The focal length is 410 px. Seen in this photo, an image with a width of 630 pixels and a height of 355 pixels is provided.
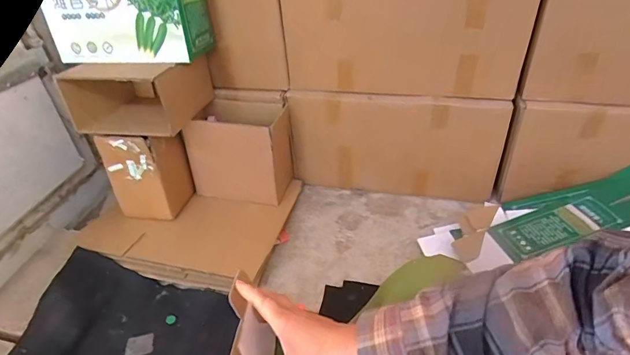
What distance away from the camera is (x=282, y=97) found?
1.113m

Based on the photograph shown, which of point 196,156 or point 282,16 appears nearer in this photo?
point 282,16

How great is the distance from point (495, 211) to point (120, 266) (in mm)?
971

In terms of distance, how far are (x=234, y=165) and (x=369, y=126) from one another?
0.396 m

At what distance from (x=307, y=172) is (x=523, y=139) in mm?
626

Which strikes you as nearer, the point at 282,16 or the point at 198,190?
the point at 282,16

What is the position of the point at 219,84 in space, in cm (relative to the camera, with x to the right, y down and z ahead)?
(-26.8, -26.3, 114.7)

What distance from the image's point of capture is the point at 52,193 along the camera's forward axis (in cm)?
111.0

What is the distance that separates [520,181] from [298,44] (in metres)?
0.705

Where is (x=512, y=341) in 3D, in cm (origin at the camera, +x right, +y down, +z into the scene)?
(15.9, 13.1, 32.6)

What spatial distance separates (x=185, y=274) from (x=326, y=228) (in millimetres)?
392

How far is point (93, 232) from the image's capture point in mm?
1088

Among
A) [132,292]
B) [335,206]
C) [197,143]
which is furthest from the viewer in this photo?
[335,206]

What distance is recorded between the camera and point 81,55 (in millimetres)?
995

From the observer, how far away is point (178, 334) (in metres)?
0.918

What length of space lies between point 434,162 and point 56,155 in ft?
3.489

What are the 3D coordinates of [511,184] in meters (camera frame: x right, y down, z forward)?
(0.547, 0.018, 1.128)

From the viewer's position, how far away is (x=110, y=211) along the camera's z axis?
1135 mm

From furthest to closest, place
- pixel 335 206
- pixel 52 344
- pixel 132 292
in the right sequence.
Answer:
pixel 335 206, pixel 132 292, pixel 52 344

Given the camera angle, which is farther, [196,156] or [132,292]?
[196,156]

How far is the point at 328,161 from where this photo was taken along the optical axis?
4.217 ft

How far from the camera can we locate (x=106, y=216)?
1.124m

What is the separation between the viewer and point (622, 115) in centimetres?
96.4
